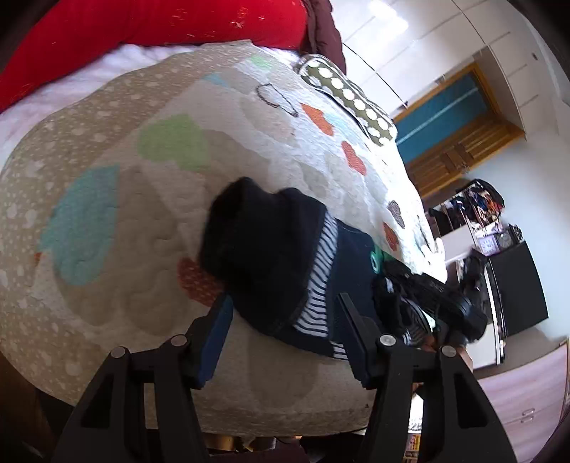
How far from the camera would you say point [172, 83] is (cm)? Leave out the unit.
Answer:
21.4
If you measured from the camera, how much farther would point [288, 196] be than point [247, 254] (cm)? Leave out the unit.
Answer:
2.3
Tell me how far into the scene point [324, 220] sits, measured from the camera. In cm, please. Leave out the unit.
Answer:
19.9
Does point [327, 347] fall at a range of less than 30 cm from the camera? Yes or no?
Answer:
yes
